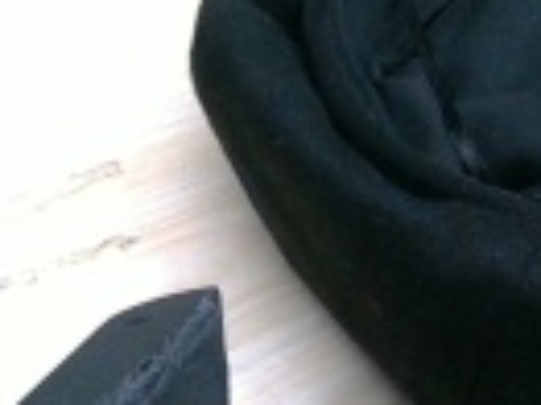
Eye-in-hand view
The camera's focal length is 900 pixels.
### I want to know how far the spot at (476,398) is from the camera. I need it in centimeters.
Depth: 15.4 centimeters.

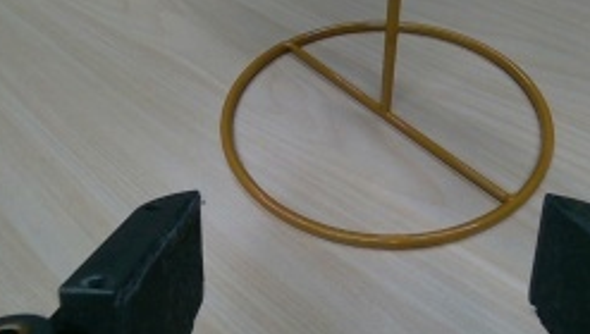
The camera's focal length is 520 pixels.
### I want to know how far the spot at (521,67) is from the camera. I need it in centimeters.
Depth: 28.2 centimeters.

